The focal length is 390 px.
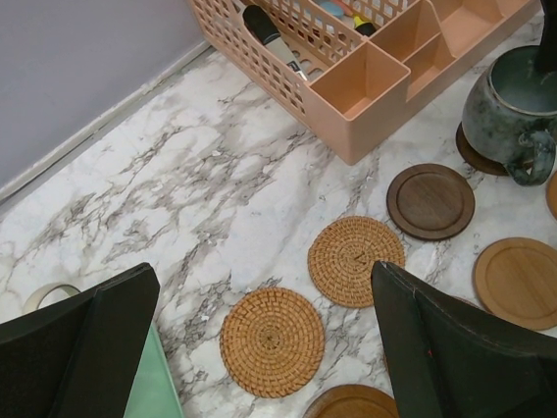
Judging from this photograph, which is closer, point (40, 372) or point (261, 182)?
point (40, 372)

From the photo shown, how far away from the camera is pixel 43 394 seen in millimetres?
77

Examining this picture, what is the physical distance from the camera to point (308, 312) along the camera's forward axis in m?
0.386

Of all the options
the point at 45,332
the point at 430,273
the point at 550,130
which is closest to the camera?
the point at 45,332

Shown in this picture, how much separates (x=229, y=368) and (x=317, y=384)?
0.288 feet

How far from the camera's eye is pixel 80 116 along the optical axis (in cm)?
54.8

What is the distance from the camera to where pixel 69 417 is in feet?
0.281

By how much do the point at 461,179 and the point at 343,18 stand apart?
0.901 ft

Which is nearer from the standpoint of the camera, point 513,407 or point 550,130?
point 513,407

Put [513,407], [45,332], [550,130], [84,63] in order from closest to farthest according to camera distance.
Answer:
[513,407] < [45,332] < [550,130] < [84,63]

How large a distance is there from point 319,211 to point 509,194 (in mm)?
201

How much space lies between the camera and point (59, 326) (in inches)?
3.32

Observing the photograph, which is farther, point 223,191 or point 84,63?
point 84,63

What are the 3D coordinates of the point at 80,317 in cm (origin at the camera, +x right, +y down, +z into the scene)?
(-4.8, 2.6, 9.2)

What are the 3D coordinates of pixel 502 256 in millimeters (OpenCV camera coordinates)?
(220, 47, 371)

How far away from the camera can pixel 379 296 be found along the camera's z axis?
140 millimetres

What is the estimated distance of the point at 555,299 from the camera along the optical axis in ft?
1.136

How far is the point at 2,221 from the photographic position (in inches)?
20.39

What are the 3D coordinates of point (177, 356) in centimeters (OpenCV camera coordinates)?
(-10.7, 15.5, 39.9)

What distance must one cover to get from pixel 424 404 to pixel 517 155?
33.4 cm

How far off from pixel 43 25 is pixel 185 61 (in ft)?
0.607

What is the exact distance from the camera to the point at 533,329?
0.340m

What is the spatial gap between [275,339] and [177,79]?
0.391 meters
